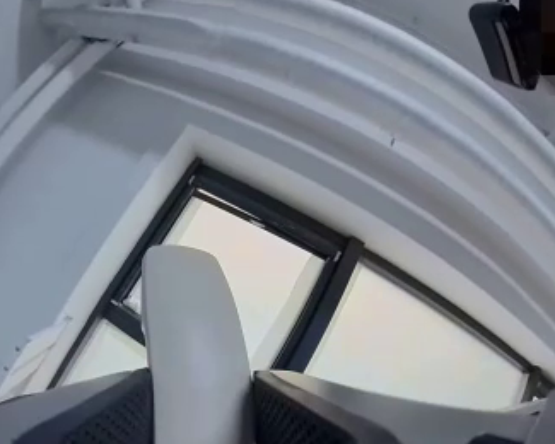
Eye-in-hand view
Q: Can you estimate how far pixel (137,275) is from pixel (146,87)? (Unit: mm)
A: 992 mm
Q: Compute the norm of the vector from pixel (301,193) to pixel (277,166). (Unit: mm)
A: 185 mm
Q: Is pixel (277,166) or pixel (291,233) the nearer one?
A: pixel (277,166)
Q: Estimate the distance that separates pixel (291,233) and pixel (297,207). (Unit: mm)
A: 143 mm
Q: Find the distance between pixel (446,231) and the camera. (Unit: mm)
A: 1149 mm
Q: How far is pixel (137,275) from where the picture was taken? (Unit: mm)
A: 1093 mm
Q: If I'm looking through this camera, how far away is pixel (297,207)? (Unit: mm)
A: 1351 mm
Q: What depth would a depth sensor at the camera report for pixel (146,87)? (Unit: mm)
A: 1168 mm
